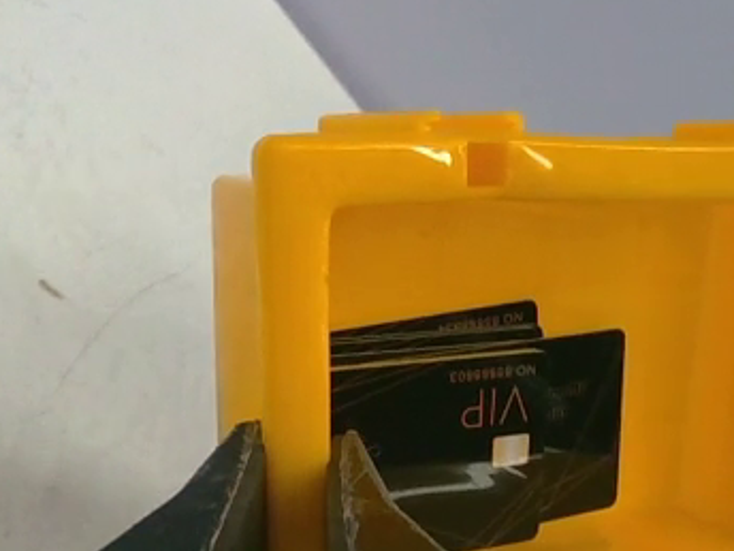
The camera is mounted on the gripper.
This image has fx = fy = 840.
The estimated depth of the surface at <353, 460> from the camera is 0.124 meters.
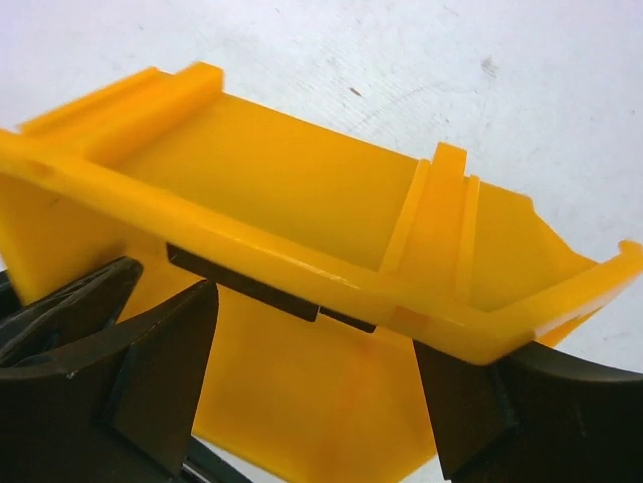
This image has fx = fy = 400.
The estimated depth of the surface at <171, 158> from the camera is 0.121 meters.
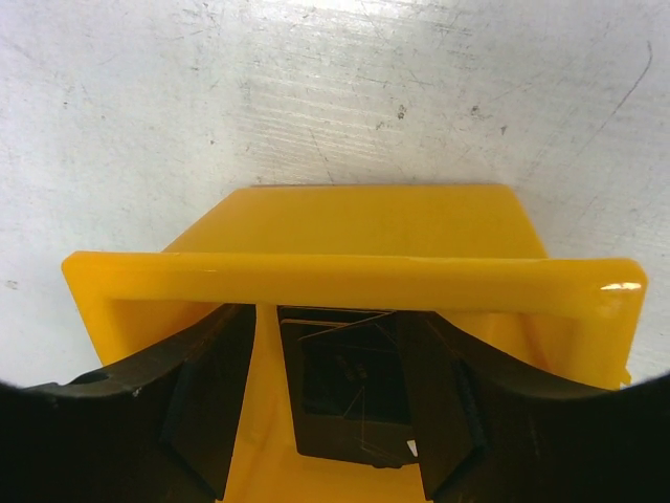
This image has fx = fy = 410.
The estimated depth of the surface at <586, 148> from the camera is 0.131 meters.
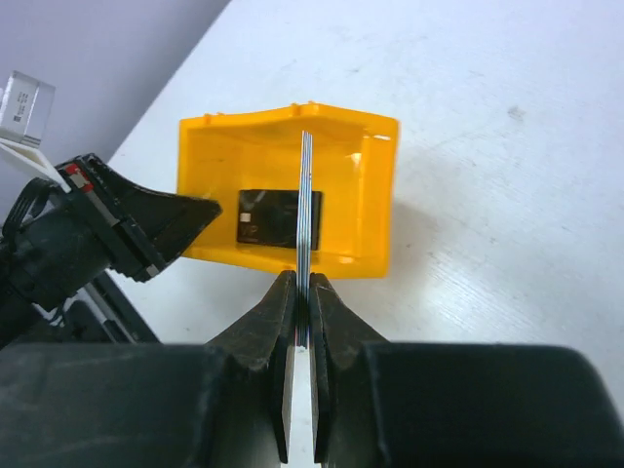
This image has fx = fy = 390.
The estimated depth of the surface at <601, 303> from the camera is 0.310 meters.
